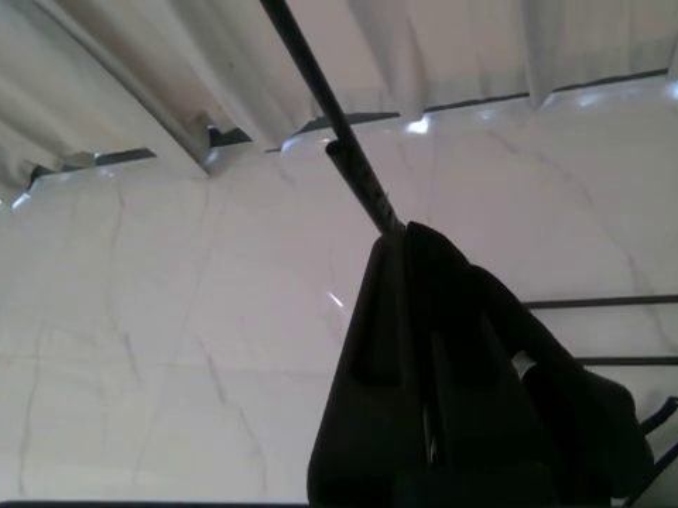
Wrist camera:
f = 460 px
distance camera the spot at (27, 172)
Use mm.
2349 mm.
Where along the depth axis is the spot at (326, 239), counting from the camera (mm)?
1484 mm.
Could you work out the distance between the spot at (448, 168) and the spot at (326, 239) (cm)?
44.4 cm.
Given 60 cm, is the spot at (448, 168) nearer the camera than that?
Nope.
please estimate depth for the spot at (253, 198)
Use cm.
170.4 cm.
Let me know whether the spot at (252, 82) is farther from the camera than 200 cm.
Nope.
